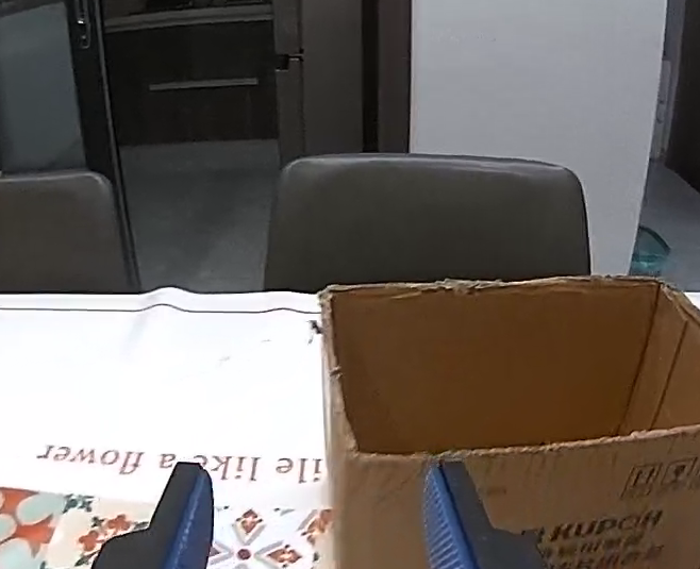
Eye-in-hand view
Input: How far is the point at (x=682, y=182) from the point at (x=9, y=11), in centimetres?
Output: About 325.8 centimetres.
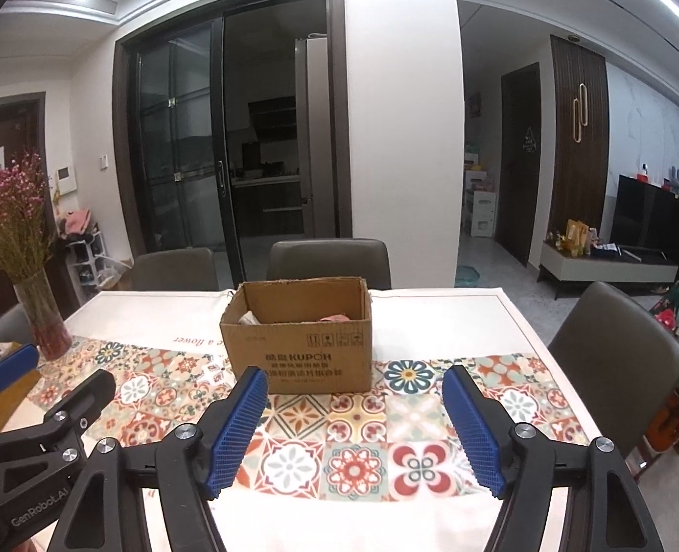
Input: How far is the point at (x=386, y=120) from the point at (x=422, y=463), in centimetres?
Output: About 145.9 centimetres.
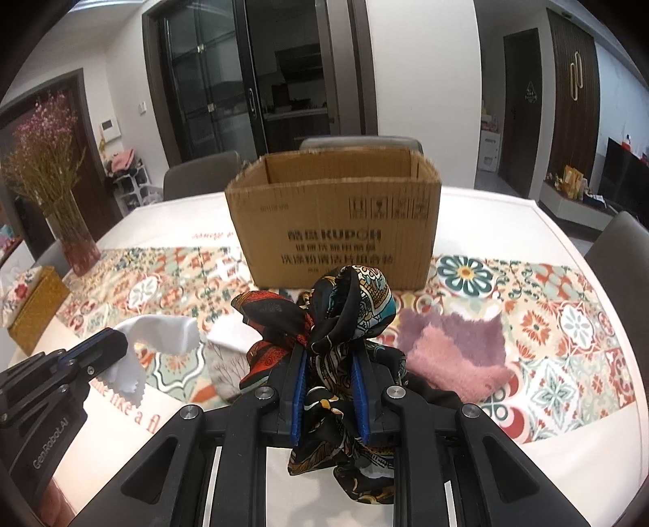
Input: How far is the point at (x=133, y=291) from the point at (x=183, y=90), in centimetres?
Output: About 176.0 centimetres.
